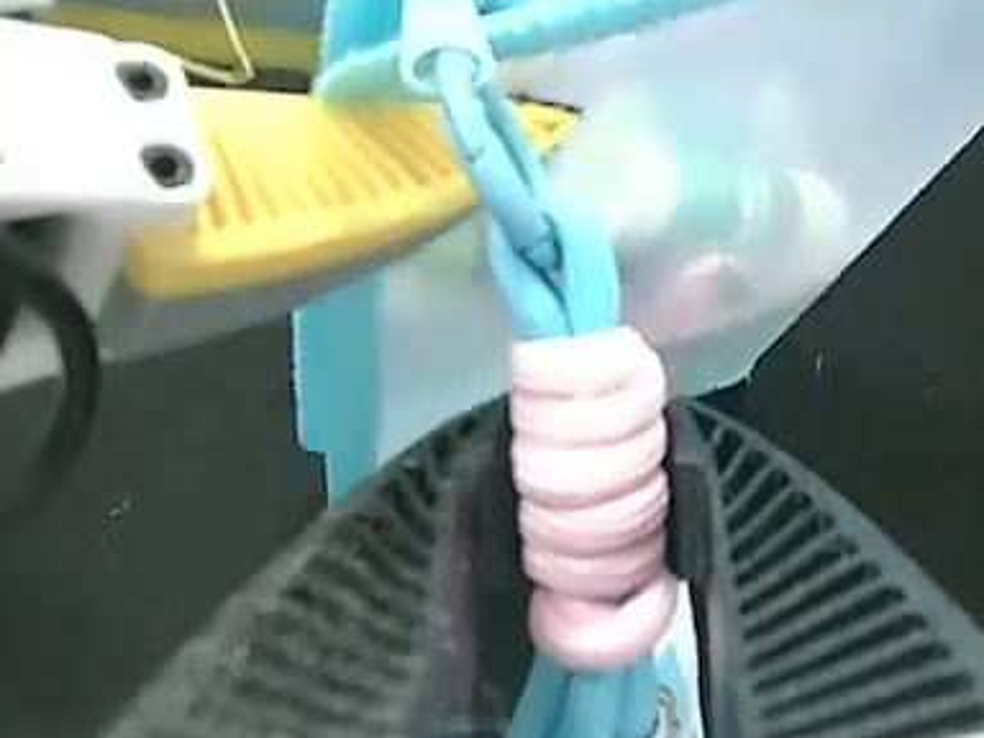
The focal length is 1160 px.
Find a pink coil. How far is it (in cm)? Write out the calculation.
Position in the image: (595, 490)
Edge pixels: (585, 338), (599, 668)
Size in pixels = √((599 - 585)² + (668 - 338)²) = 330 px
True size ≈ 3.4 cm
Distance = focal length × true size / size in pixels = 1160 × 3.4 / 330 = 12.0 cm
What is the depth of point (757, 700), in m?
0.09
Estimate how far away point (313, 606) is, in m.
0.10
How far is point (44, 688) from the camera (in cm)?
25.8
